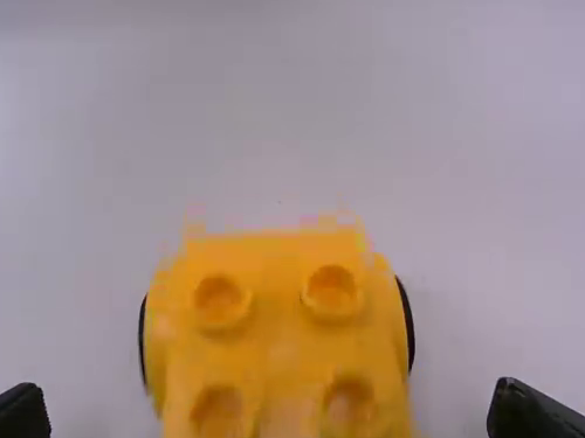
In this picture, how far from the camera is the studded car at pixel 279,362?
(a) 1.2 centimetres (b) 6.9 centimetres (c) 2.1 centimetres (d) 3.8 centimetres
(b) 6.9 centimetres
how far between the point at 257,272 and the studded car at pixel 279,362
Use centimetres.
1.6 centimetres
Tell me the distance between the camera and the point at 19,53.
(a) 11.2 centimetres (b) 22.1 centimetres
(b) 22.1 centimetres
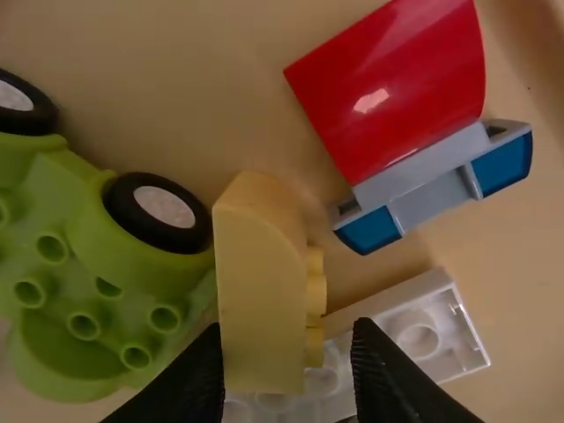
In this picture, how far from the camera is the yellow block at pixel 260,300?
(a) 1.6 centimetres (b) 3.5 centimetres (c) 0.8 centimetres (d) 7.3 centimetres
(d) 7.3 centimetres
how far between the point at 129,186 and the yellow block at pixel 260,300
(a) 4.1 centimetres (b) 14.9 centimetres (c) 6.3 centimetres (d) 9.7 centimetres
(a) 4.1 centimetres
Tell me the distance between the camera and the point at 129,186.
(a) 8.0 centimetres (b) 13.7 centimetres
(a) 8.0 centimetres
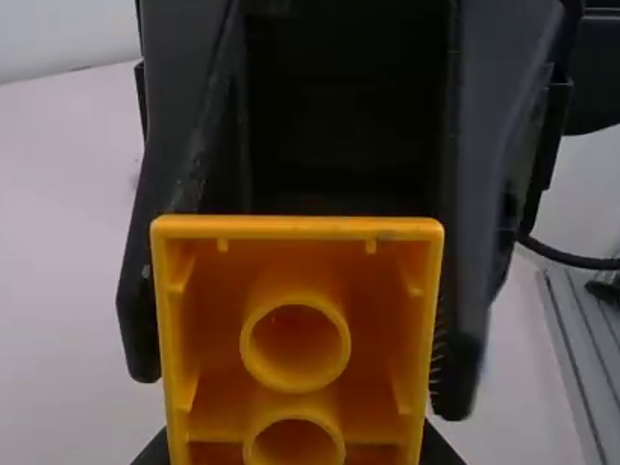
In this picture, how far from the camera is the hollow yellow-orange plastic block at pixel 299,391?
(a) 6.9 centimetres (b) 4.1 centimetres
(a) 6.9 centimetres
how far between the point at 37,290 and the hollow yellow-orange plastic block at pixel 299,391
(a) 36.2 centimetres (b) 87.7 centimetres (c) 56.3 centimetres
(a) 36.2 centimetres
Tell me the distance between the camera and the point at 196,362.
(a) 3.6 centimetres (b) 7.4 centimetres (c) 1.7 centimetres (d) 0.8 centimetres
(b) 7.4 centimetres
